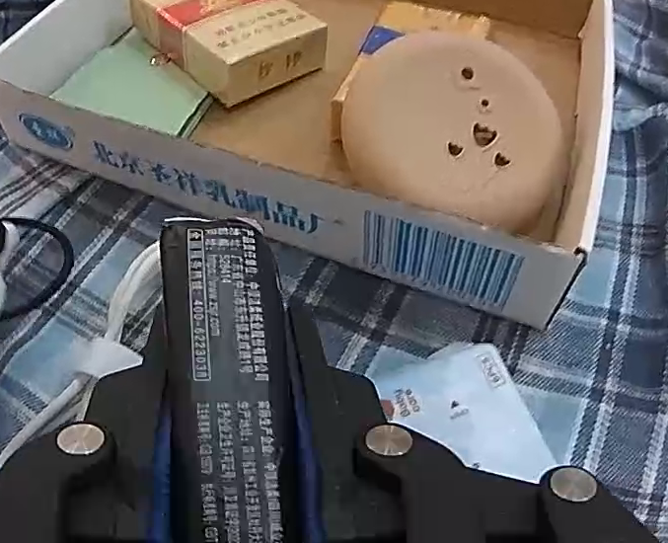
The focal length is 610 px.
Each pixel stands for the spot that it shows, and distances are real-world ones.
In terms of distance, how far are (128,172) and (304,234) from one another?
7.3 cm

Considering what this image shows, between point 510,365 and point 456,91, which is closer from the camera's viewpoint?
point 510,365

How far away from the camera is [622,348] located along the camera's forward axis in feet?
0.617

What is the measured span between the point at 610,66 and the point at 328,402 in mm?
184

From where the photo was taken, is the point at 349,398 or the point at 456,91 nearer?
the point at 349,398

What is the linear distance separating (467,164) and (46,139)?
0.165m

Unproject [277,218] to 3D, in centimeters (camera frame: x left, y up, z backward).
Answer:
(1.8, 1.7, -19.9)

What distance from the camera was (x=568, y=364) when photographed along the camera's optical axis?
0.604 feet

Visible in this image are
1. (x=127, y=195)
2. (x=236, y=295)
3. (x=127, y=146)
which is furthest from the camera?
(x=127, y=195)

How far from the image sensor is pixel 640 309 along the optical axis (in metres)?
0.196

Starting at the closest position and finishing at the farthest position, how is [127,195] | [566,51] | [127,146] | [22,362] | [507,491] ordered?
[507,491] < [22,362] < [127,146] < [127,195] < [566,51]

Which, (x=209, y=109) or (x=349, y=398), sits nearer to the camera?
(x=349, y=398)

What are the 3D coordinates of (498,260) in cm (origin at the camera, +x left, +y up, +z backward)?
(-4.8, 0.2, -17.1)

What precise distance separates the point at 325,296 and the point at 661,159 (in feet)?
0.487

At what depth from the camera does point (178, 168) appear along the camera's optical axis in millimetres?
199

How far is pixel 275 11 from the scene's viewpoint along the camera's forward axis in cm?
25.5

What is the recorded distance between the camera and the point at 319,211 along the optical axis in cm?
18.6

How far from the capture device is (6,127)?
0.759 feet

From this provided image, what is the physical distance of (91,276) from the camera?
20.4 cm

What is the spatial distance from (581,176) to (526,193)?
0.021 metres

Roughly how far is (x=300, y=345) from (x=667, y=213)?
0.172 meters

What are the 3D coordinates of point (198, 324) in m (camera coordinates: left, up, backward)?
(0.021, -0.009, -0.094)

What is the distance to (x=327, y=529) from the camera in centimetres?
7.0
